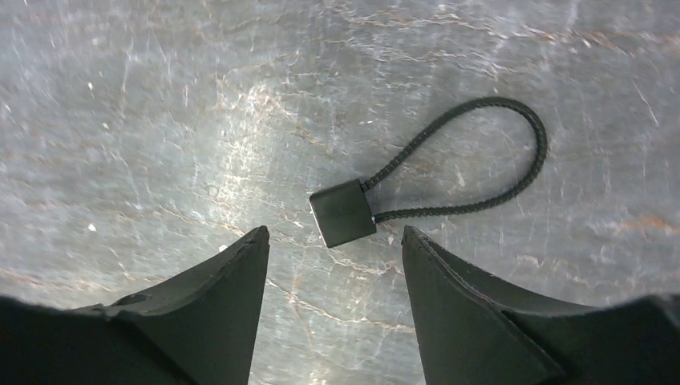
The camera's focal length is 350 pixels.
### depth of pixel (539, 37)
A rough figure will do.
roughly 19 cm

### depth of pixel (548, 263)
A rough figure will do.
roughly 21 cm

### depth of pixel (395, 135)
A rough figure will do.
roughly 21 cm

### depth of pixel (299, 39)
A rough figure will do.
roughly 20 cm

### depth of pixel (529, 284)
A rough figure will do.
roughly 21 cm

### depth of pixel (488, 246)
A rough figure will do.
roughly 21 cm

